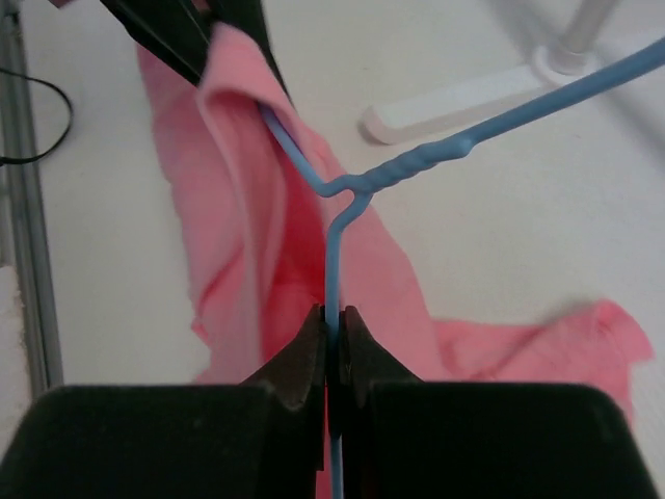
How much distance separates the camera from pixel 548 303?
11.57 inches

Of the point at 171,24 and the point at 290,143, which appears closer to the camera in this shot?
the point at 171,24

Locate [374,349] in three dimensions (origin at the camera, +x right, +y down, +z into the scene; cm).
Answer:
(0.9, 2.4, 10.0)

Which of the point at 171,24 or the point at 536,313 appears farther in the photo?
the point at 536,313

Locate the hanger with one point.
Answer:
(416,166)

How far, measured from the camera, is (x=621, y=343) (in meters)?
0.27

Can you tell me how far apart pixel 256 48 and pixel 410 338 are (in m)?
0.21

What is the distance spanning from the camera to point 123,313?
0.31 metres

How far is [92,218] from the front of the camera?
1.147ft

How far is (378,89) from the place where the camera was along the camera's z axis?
38.3 cm

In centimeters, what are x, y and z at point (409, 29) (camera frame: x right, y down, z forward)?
(7.3, -22.6, 41.2)

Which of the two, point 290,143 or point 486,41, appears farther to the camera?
point 486,41

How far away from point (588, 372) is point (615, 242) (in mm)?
112

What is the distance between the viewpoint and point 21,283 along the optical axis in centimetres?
32.3

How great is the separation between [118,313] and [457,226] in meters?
0.27

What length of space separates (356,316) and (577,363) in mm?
205

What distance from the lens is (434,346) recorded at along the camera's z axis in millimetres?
278

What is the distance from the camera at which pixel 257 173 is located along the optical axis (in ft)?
0.47
